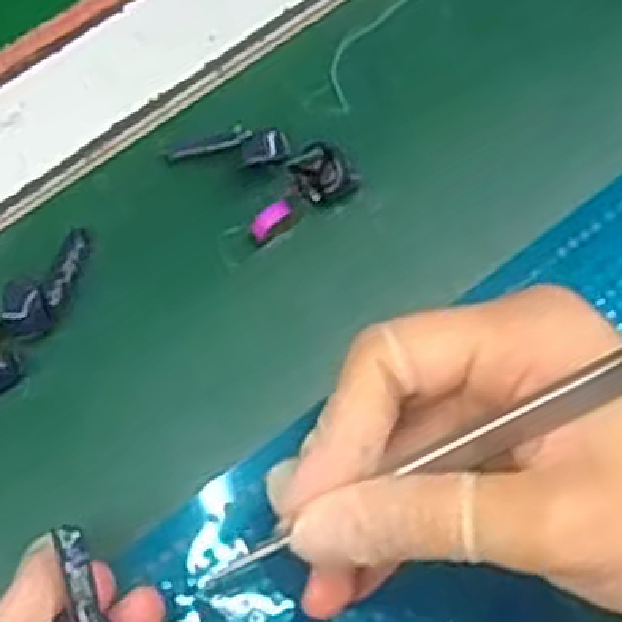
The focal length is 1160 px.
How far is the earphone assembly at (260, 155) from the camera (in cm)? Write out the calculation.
Edge pixels: (164, 159), (357, 186)
Physical size ≈ 5.5 cm
Size in the image = sqrt((357 - 164)^2 + (186 - 159)^2) = 195 px
Depth = focal length * physical size / size in the image = 1160 * 5.5 / 195 = 32.7 cm
